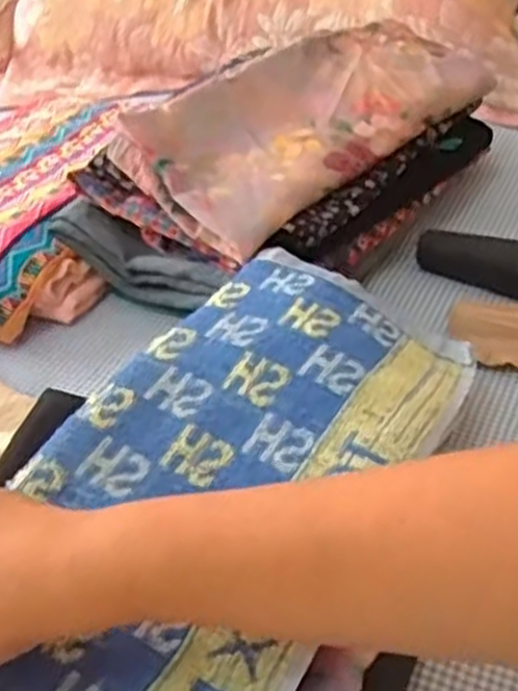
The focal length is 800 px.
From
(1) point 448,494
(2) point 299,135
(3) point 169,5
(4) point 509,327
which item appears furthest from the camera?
(3) point 169,5

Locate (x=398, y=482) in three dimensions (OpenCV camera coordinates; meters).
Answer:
(0.052, 0.050, 0.296)

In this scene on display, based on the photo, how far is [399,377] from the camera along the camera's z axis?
47.2cm

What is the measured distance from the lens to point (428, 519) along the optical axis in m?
0.279

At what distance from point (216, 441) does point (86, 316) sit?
0.265 m

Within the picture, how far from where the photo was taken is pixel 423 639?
0.956ft

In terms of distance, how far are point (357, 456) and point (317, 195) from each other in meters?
0.229

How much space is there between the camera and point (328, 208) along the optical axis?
585 millimetres

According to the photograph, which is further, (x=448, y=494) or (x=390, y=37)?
(x=390, y=37)

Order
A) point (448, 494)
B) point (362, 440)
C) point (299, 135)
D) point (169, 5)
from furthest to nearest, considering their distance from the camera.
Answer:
point (169, 5) → point (299, 135) → point (362, 440) → point (448, 494)

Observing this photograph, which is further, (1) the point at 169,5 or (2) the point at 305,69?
(1) the point at 169,5

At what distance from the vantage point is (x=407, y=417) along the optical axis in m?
0.445

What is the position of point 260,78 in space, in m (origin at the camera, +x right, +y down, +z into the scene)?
(0.002, -0.219, 0.653)

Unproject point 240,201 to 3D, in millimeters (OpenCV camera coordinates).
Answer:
(-13, -103, 568)

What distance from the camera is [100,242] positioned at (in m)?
0.643

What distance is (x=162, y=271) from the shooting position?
2.047 feet

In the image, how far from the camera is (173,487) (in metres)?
0.419

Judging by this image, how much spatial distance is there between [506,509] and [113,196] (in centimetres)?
45.1

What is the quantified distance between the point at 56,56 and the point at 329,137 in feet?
1.881

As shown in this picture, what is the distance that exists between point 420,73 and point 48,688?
0.542m

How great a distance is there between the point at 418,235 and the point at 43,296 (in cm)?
30.4

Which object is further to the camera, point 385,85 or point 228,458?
point 385,85

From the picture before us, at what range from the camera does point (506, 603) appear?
0.904ft
